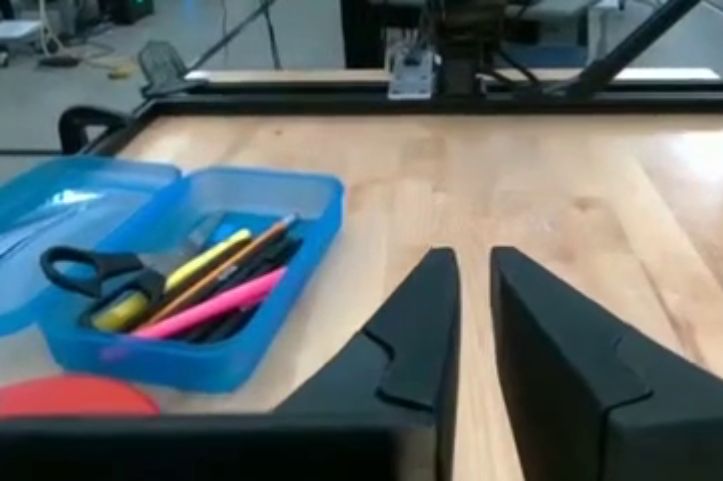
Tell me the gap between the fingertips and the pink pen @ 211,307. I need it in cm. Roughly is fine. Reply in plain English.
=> The distance separating the pink pen @ 211,307 from the fingertips is 36 centimeters.
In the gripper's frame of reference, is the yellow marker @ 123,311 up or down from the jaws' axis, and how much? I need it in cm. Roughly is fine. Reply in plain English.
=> To bring the jaws onto the yellow marker @ 123,311 vertically in the wrist view, the gripper should travel 18 centimeters down.
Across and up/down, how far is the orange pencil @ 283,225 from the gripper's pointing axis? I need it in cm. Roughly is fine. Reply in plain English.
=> To center the orange pencil @ 283,225 on the tool axis, the gripper moves 11 centimeters to the left and 17 centimeters down.
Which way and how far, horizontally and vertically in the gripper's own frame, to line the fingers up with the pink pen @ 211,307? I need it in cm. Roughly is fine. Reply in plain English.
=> To center the pink pen @ 211,307 on the tool axis, the gripper moves 14 centimeters to the left and 19 centimeters down.
